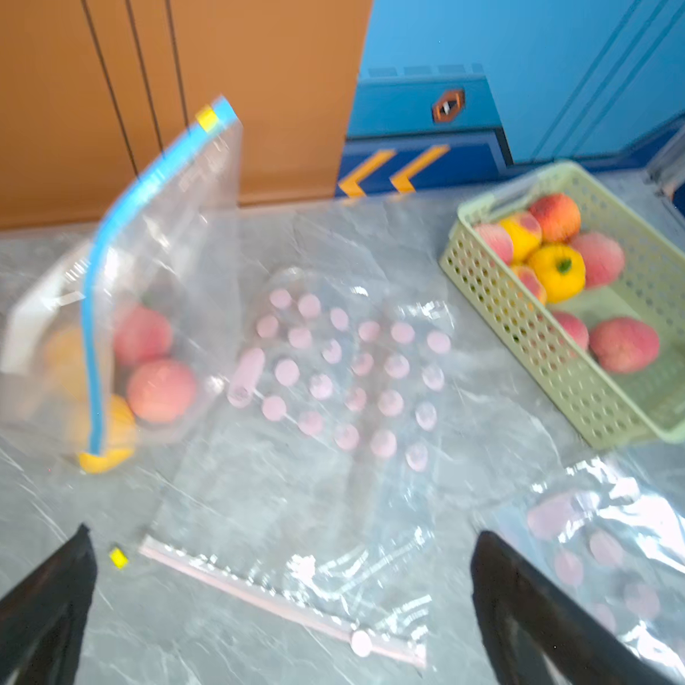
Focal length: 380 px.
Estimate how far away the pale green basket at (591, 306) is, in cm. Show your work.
Physical size ≈ 22.5 cm
Edge pixels: (524, 366), (667, 239)
Apparent size = √((667 − 524)² + (366 − 239)²) = 191 px
Depth = focal length × physical size ÷ apparent size = 380 × 22.5 ÷ 191 = 44.8 cm
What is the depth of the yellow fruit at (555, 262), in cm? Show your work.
Physical size ≈ 6.5 cm
Edge pixels: (546, 245), (573, 295)
Apparent size = √((573 − 546)² + (295 − 245)²) = 57 px
Depth = focal length × physical size ÷ apparent size = 380 × 6.5 ÷ 57 = 43.3 cm
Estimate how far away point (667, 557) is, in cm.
37.3
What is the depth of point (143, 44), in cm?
37.6
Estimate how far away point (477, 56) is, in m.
0.455
